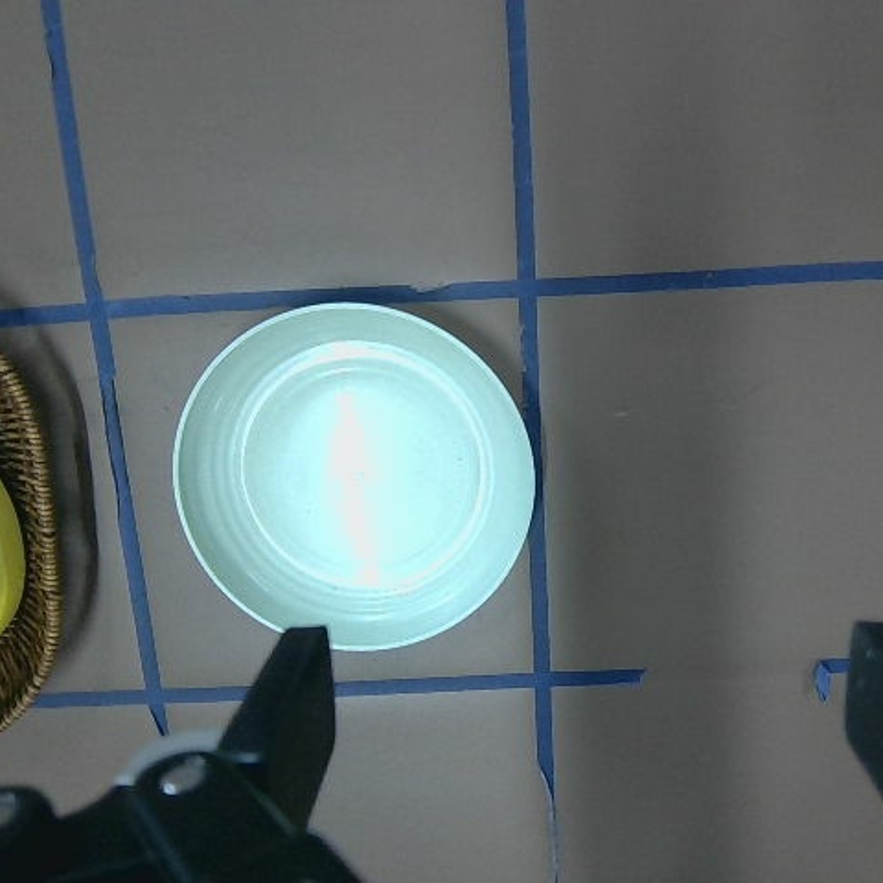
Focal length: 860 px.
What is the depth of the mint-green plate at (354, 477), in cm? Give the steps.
Physical size ~ 19.8 cm
Opposite edges: (180, 420), (526, 529)
Size in the image = sqrt((526 - 180)**2 + (529 - 420)**2) = 363 px
Depth = focal length * physical size / size in the image = 860 * 19.8 / 363 = 46.9 cm
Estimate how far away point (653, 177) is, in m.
0.461
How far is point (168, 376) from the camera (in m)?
0.483
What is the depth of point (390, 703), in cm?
53.0
